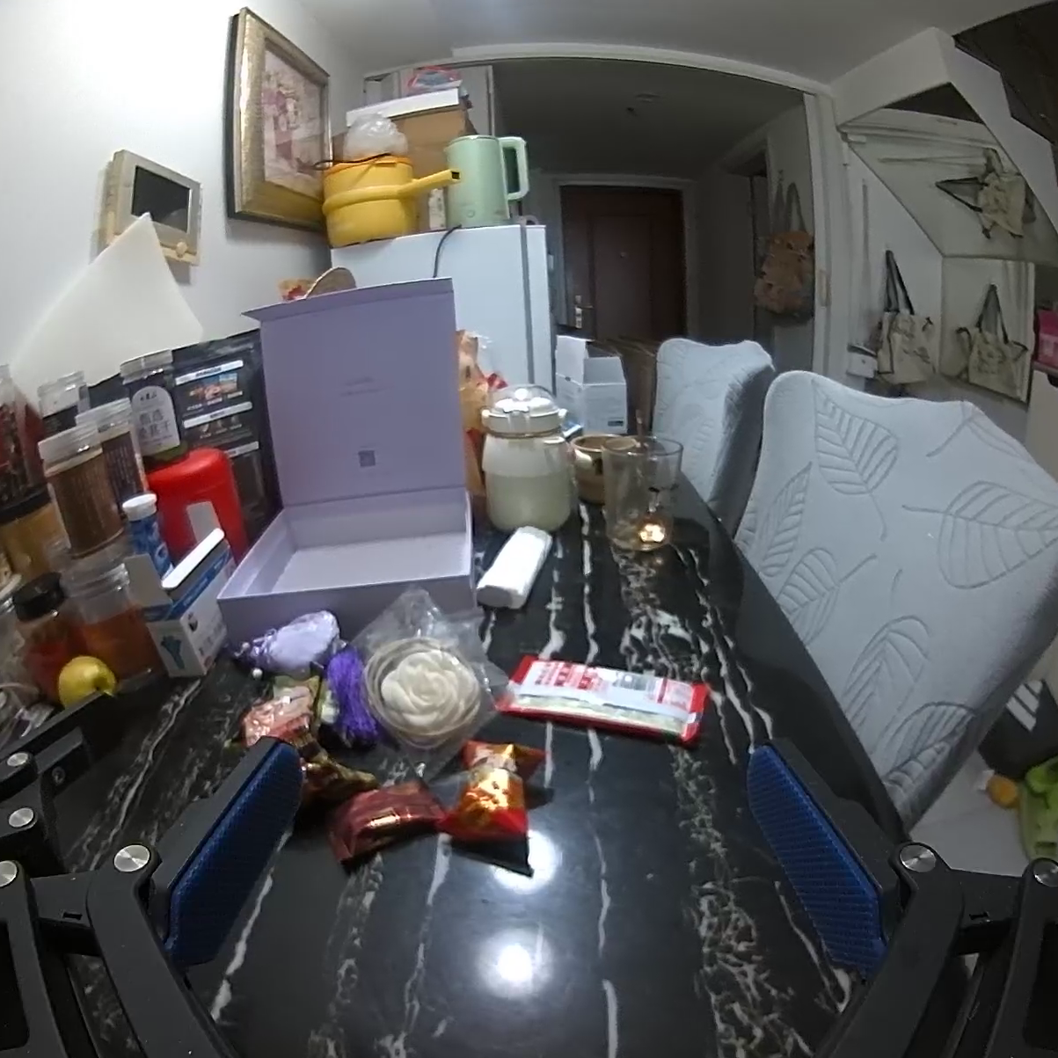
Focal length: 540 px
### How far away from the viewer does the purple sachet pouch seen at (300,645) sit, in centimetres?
About 37.6 centimetres.

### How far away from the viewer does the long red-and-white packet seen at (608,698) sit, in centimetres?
About 35.6 centimetres.

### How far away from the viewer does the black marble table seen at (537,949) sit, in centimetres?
About 21.1 centimetres.

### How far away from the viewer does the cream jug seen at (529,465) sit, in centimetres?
About 56.3 centimetres.

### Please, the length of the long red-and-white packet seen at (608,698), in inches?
I'd guess 5.4 inches.

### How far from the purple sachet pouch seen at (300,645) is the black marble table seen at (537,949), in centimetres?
Around 26.9 centimetres, point to point.

